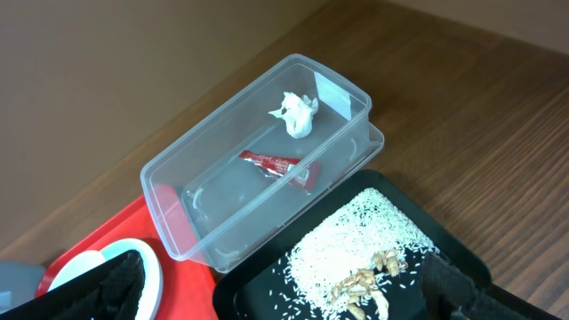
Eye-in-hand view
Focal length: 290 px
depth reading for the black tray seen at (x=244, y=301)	14.9 inches
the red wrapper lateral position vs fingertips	0.4 inches left
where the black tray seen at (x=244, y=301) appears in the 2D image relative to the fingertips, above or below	below
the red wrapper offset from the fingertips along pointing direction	13.3 inches
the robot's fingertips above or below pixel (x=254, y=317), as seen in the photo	above
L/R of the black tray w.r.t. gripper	left
